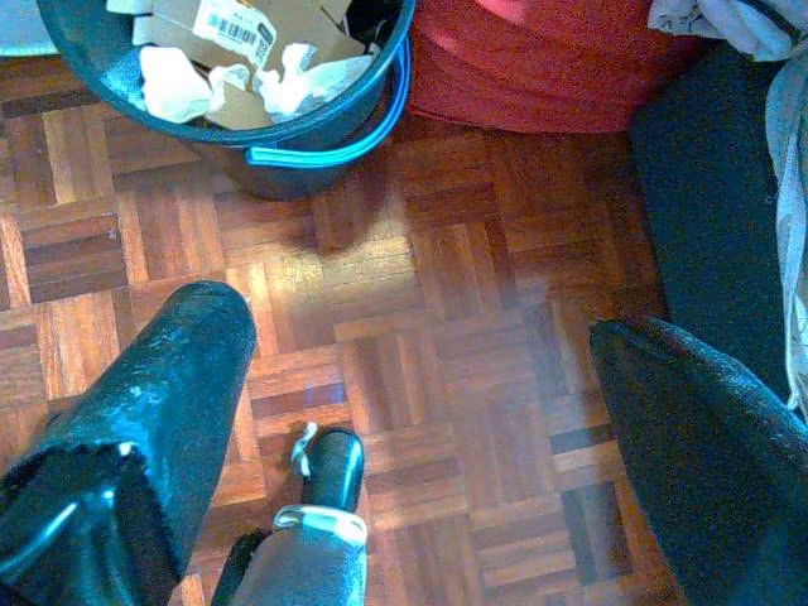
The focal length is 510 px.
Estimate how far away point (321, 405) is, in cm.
65.2
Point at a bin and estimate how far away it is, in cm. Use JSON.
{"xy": [287, 160], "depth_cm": 43.6}
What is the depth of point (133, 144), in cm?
65.1
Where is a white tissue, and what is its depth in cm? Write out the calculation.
Location: (178, 94)
Endpoints: (144, 85), (207, 85)
Size in the image = 207 − 144 = 63 px
Physical size ≈ 5.8 cm
Depth = focal length × physical size ÷ size in the image = 510 × 5.8 ÷ 63 = 47.0 cm
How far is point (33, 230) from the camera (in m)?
0.657
